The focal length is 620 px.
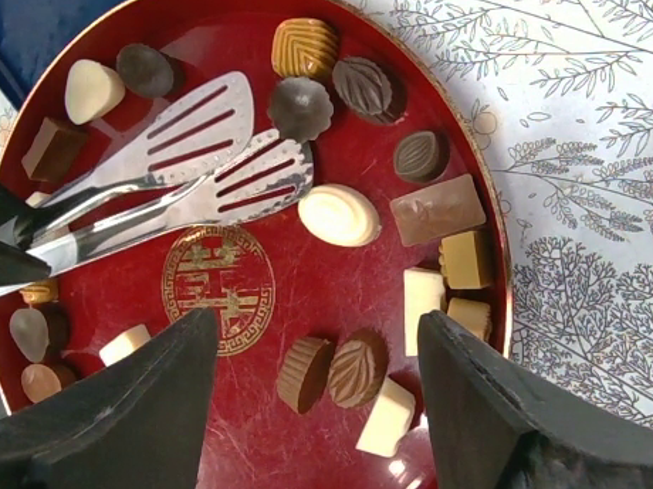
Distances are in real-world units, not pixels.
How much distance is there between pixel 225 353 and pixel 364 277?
8.8 cm

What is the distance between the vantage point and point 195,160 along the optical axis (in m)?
0.28

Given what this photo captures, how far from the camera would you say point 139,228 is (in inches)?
11.69

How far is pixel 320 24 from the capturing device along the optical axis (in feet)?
0.90

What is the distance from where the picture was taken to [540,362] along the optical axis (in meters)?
0.26

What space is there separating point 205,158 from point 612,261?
0.579 ft

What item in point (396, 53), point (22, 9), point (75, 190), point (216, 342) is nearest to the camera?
point (216, 342)

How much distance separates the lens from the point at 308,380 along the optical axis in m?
0.28

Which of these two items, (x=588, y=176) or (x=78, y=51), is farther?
(x=78, y=51)

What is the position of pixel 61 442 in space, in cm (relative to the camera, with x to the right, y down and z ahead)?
(-3.0, 2.3, 7.0)

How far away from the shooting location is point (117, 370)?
0.10 m

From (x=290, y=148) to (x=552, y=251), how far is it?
12.1 cm

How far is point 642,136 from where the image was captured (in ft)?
0.78

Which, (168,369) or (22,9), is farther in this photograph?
(22,9)

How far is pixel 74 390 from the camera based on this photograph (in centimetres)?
9.4

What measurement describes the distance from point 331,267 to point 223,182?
0.06m

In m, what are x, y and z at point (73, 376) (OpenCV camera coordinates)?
(-0.148, 0.077, 0.354)

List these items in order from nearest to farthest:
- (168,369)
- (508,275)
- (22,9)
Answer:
(168,369) < (508,275) < (22,9)

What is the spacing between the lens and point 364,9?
0.28m

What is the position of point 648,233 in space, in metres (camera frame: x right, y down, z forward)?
(0.125, -0.004, 0.239)

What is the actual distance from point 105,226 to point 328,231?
11.2cm

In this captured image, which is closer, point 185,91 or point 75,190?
point 75,190
